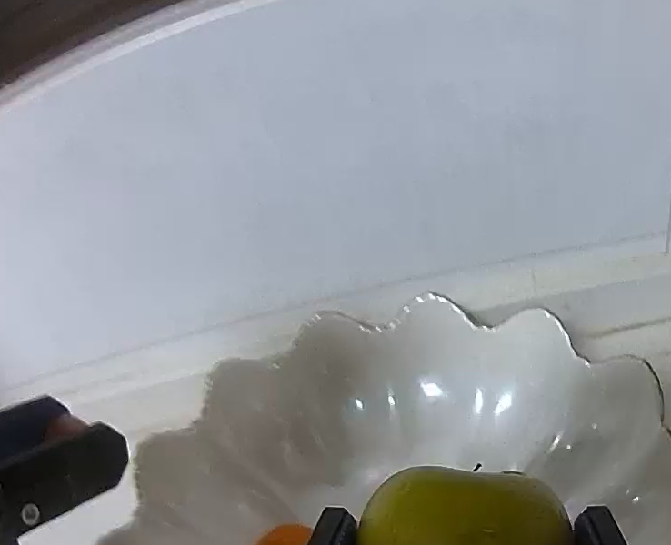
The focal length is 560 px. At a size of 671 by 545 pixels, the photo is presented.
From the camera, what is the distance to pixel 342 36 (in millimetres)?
260

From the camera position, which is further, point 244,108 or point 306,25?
point 244,108

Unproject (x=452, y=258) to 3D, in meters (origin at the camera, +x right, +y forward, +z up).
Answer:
(0.070, 0.334, 0.009)

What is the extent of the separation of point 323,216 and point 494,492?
0.23m

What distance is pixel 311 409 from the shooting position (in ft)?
1.02

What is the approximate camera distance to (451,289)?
0.34 meters

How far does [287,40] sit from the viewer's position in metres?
0.26

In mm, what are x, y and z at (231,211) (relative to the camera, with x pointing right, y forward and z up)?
(-60, 314, 35)

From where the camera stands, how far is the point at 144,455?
10.65 inches

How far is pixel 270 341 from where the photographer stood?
36.0 cm

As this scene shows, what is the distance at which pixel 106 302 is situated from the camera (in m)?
0.35

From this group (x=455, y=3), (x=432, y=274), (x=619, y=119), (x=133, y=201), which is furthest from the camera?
(x=432, y=274)

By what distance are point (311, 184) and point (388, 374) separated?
0.11 meters

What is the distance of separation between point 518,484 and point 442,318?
203 millimetres

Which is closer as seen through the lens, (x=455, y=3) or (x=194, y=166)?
(x=455, y=3)

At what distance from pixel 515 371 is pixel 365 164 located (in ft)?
0.45

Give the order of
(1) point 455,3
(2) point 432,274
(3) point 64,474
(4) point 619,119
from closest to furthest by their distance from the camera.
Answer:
(3) point 64,474 < (1) point 455,3 < (4) point 619,119 < (2) point 432,274

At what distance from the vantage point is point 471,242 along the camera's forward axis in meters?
0.33

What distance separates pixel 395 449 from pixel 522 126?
19.2 cm

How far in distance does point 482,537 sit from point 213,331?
0.29m

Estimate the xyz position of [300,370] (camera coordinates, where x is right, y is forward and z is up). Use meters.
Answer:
(-0.020, 0.314, -0.054)

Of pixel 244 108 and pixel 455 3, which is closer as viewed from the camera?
pixel 455 3

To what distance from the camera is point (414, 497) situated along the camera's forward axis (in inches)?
4.09
